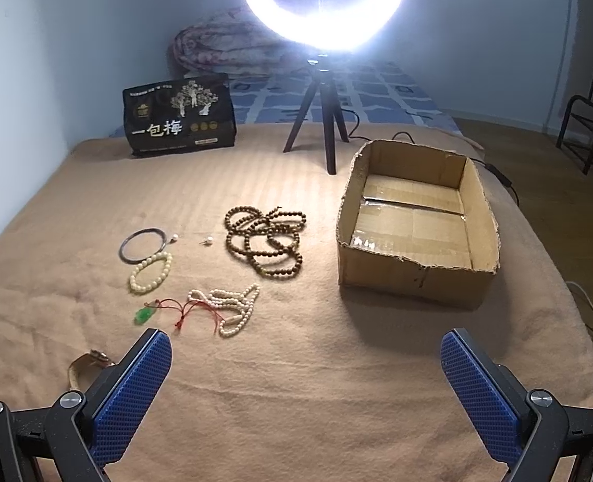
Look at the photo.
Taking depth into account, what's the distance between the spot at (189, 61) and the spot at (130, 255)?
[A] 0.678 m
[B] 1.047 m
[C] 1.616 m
B
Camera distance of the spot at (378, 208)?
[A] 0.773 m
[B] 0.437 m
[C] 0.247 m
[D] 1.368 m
B
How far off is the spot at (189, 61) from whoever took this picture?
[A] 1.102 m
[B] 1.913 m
A
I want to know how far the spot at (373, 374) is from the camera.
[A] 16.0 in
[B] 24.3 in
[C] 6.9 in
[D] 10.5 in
D
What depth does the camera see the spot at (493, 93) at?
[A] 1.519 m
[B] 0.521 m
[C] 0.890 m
A
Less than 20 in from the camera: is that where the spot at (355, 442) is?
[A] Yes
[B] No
A
